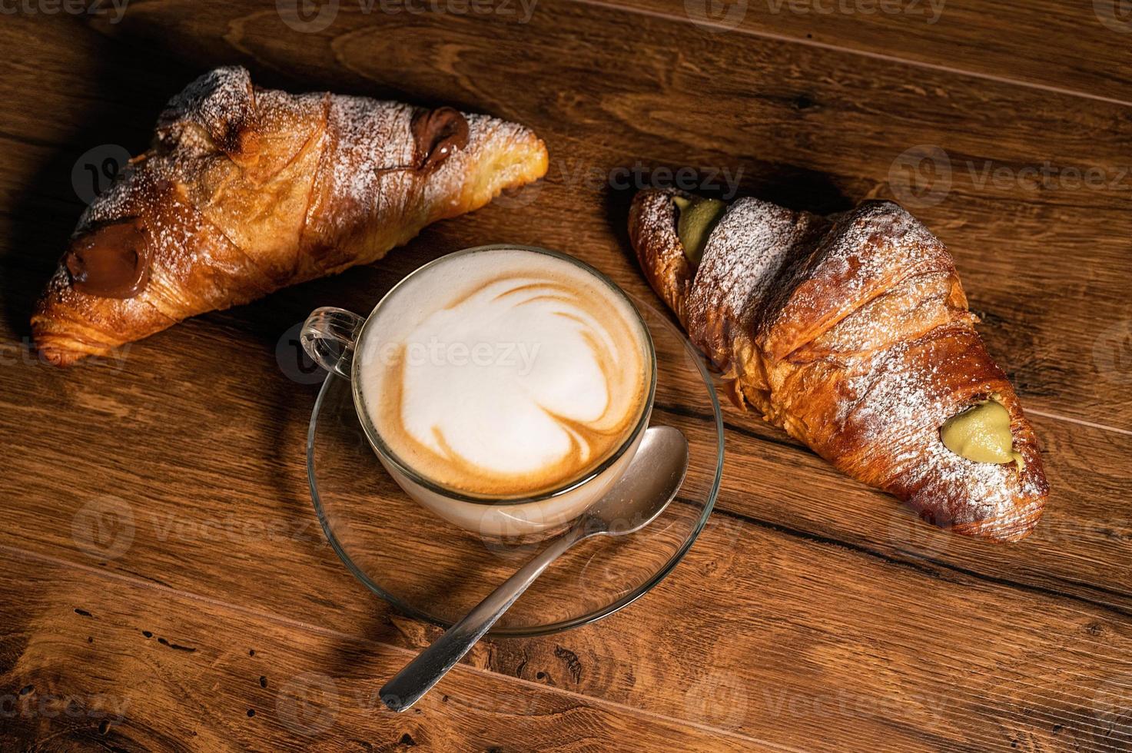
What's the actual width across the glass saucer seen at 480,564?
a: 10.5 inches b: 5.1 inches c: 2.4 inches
b
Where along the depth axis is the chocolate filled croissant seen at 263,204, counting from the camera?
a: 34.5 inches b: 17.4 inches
b
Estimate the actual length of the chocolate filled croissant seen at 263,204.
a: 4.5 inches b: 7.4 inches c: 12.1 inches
b
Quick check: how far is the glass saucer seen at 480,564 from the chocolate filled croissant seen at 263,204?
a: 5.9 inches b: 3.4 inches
a
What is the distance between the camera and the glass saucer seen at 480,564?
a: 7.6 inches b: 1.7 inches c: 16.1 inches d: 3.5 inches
c
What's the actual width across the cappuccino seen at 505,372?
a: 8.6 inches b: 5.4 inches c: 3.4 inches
c
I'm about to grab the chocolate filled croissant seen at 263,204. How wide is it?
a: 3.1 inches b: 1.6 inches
a
